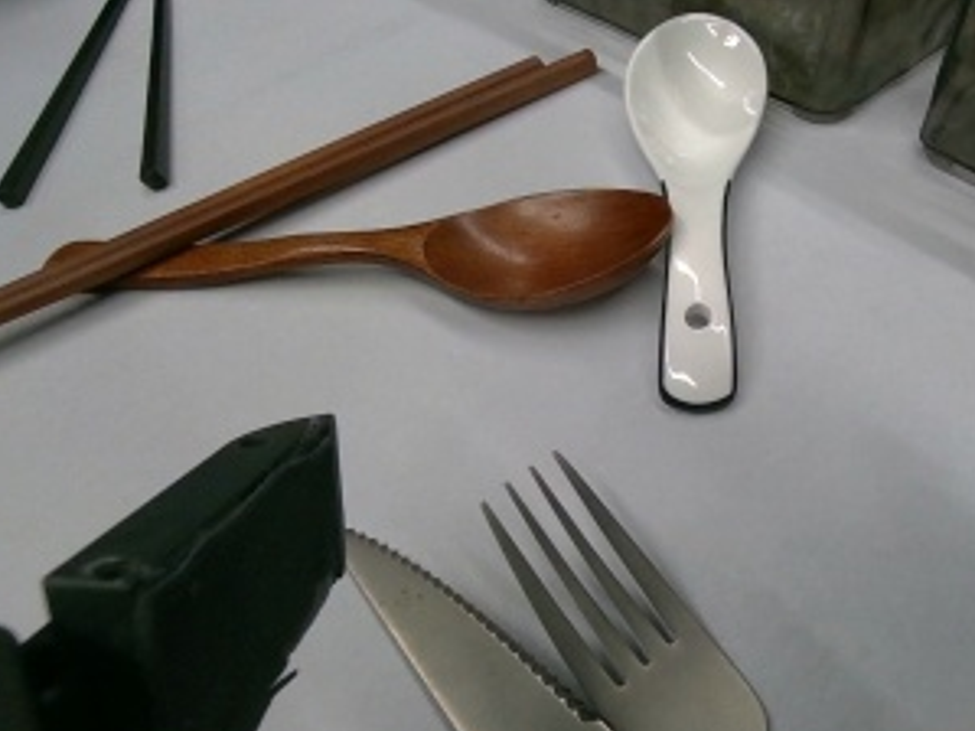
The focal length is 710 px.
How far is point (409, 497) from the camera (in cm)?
15.2
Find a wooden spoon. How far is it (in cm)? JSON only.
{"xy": [533, 252], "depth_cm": 17.7}
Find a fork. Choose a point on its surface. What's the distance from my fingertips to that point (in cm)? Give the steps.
Where the fingertips would meet: pixel (651, 429), depth ≈ 11.2 cm
Fork: pixel (666, 690), depth ≈ 12.2 cm
Forward = object depth - fingertip depth = 12.2 - 11.2 = 1.0 cm
Right of the fingertips ≈ 0.3 cm
Down from the fingertips ≈ 4.5 cm
Straight-line distance = sqrt(forward^2 + right^2 + down^2) = sqrt(1.0^2 + 0.3^2 + 4.5^2) = 4.6 cm
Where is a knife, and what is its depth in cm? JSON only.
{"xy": [526, 729], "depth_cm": 11.9}
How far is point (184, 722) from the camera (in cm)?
6.1
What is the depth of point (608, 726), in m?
0.119
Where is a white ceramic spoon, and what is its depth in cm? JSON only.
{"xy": [696, 76], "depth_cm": 21.5}
